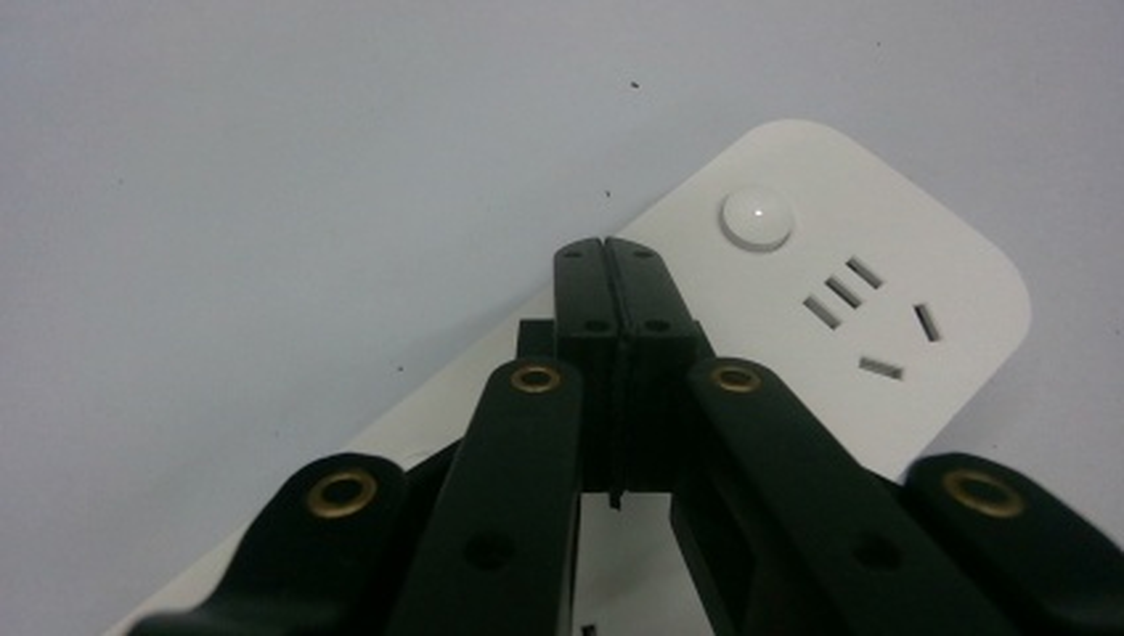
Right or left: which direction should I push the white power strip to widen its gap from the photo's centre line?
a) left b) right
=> b
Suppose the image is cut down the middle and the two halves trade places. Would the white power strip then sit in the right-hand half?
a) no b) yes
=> a
